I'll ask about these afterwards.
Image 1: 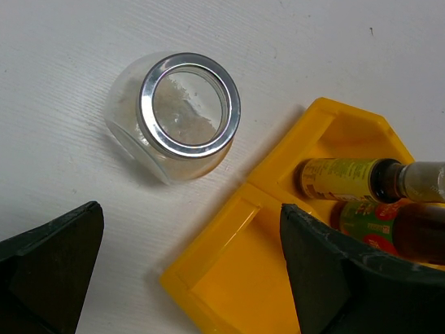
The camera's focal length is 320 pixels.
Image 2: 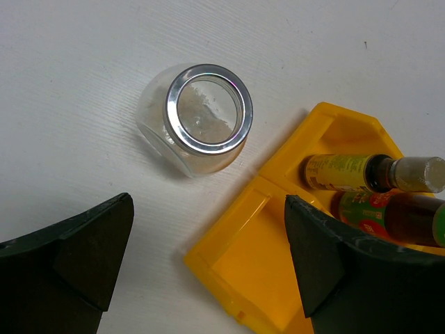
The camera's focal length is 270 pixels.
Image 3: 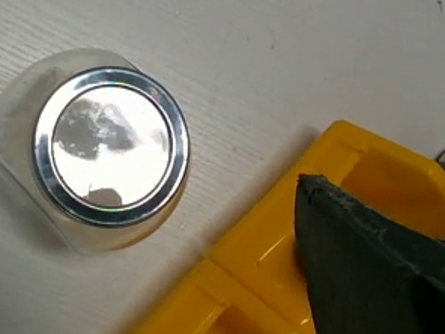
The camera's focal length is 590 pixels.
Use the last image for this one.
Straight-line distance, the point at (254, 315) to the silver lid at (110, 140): 12.7 cm.
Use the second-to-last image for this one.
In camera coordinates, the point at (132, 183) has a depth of 28.4 cm.
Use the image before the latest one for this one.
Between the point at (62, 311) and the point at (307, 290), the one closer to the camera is the point at (62, 311).
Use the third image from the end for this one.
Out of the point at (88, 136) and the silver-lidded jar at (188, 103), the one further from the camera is the point at (88, 136).
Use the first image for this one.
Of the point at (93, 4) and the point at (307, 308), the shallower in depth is the point at (307, 308).
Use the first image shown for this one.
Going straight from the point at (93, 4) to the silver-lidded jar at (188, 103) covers 15.8 cm.
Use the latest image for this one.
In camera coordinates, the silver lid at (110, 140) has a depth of 24.6 cm.
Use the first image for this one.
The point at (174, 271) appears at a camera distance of 27.0 cm.
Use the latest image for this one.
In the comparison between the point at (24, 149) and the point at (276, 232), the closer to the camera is the point at (24, 149).
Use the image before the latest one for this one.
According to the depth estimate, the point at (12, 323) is 6.6 cm from the camera.
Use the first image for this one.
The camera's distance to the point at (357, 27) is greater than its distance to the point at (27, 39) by 13.1 cm.
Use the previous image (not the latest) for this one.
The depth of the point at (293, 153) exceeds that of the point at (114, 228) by 17.6 cm.
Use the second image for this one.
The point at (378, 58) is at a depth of 38.4 cm.
